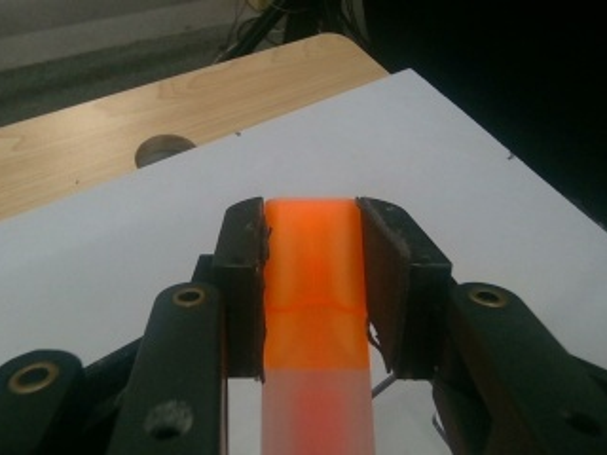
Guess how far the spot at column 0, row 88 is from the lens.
roughly 119.5 cm

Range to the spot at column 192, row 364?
roughly 5.6 cm

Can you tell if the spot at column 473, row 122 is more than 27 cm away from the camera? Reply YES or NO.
YES

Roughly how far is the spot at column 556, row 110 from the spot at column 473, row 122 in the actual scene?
roughly 19.8 cm

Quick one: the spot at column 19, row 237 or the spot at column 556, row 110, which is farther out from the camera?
the spot at column 556, row 110

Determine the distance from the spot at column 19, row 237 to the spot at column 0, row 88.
roughly 131.1 cm

